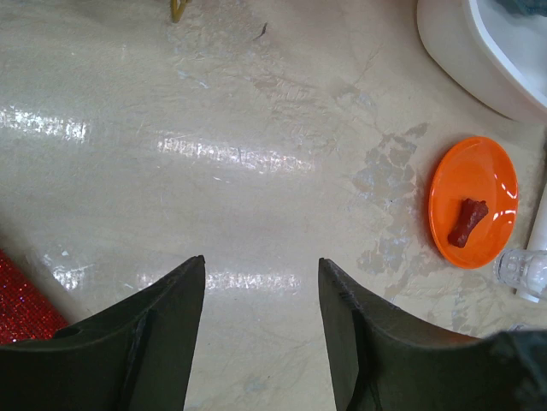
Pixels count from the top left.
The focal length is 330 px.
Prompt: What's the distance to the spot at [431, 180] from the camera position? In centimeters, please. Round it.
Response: 37 centimeters.

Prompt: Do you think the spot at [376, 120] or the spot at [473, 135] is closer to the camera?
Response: The spot at [376, 120].

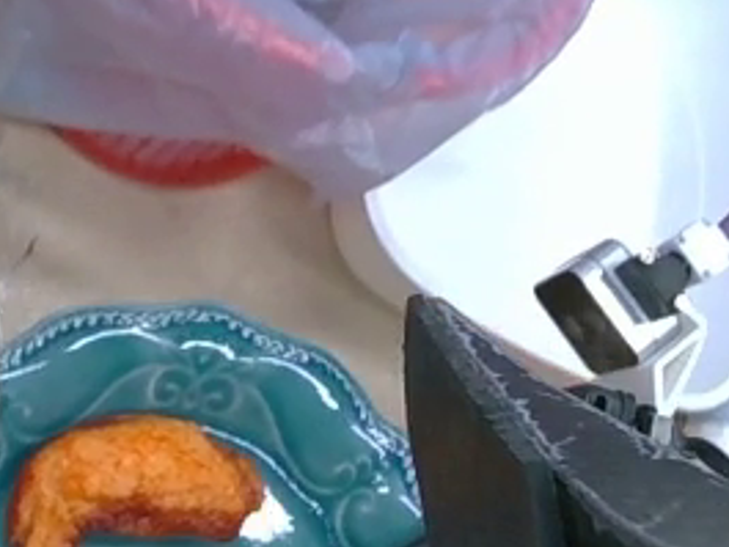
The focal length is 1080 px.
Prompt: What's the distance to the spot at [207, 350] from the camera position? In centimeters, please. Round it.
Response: 34 centimeters.

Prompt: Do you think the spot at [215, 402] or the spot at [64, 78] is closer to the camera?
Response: The spot at [215, 402].

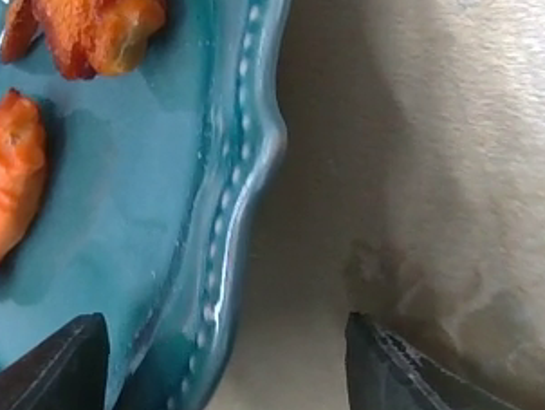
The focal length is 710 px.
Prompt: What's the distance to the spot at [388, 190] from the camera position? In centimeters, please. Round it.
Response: 14 centimeters.

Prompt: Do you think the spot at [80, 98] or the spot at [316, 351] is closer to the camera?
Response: The spot at [316, 351].

